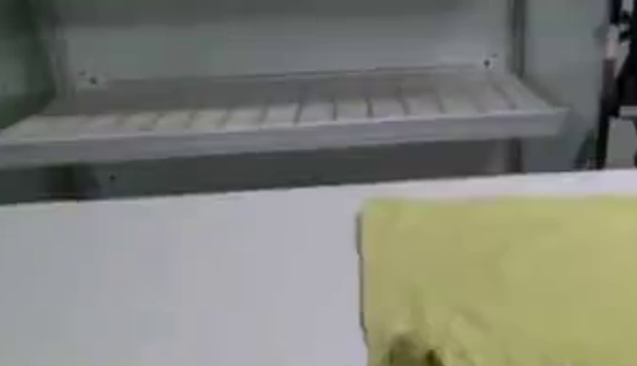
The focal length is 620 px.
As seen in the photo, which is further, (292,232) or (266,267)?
(292,232)

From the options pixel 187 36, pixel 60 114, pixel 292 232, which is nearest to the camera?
pixel 292 232

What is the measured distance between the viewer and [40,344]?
0.336 metres

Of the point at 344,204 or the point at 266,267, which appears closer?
the point at 266,267

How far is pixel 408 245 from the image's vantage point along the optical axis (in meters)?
0.401

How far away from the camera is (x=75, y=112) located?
1137mm

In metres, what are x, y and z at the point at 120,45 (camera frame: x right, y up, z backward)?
(-0.376, 0.262, -1.293)

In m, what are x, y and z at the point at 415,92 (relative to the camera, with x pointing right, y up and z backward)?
(0.177, 0.161, -1.114)

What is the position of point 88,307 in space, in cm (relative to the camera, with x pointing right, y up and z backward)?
(-12.9, -7.2, -36.8)

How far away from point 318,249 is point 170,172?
0.981 m

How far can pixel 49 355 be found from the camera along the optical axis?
0.326 metres

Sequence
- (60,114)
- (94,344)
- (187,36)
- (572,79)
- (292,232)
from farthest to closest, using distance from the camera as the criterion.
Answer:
(187,36), (60,114), (572,79), (292,232), (94,344)

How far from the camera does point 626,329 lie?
288 mm

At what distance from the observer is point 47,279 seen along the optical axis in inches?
16.10

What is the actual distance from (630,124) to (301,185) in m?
0.681

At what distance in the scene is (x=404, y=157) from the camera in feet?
4.310

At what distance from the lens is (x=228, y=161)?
1335 millimetres

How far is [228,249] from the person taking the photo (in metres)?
0.426

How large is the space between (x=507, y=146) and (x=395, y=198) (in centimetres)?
88.1

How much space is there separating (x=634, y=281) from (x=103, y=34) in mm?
1171

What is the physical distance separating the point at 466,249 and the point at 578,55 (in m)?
0.625

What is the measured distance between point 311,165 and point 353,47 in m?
0.256

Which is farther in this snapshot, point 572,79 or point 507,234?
point 572,79
